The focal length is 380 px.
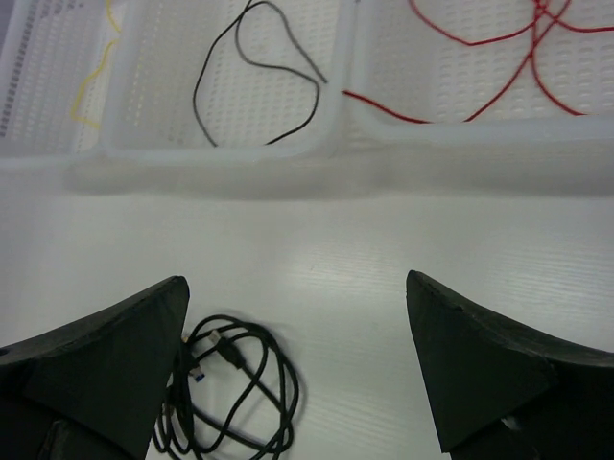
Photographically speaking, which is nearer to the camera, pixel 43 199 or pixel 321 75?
pixel 321 75

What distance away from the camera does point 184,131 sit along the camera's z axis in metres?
0.47

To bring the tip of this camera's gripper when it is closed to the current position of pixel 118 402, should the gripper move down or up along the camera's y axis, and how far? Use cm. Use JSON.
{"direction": "down", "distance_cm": 2.4}

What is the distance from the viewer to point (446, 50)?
0.36 meters

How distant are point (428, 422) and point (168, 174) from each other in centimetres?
40.8

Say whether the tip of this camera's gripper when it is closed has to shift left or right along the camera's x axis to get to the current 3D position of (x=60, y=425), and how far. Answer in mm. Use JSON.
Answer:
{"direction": "left", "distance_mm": 43}

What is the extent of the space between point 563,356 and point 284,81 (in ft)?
1.38

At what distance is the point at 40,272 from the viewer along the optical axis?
0.57m

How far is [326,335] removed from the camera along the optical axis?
1.182 ft

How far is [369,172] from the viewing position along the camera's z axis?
37.4 cm

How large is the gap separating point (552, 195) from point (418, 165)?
0.367 feet

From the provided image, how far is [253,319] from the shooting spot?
0.40 metres

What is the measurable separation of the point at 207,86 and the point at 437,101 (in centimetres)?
28.5

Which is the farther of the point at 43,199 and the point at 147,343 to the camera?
the point at 43,199

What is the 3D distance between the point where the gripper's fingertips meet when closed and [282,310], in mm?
244

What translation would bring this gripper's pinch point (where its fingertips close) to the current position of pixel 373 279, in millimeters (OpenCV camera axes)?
(65, 24, 203)

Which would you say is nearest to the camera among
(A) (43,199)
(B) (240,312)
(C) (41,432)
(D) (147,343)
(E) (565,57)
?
(C) (41,432)

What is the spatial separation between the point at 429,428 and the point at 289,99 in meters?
0.35

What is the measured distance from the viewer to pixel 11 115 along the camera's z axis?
526 mm

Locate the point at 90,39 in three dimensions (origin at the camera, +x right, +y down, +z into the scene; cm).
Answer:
(-35.3, -31.2, 60.5)

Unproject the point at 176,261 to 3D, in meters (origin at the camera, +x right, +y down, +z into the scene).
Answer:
(-0.161, 0.034, 0.458)

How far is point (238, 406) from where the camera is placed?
0.39m

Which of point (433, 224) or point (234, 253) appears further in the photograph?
point (234, 253)

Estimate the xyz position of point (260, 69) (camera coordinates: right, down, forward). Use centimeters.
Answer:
(-5.8, -19.5, 45.0)

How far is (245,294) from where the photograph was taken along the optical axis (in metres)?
0.41

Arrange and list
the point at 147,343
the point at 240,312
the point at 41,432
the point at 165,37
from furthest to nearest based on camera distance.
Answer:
the point at 165,37 → the point at 240,312 → the point at 147,343 → the point at 41,432

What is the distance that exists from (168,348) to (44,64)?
62.1cm
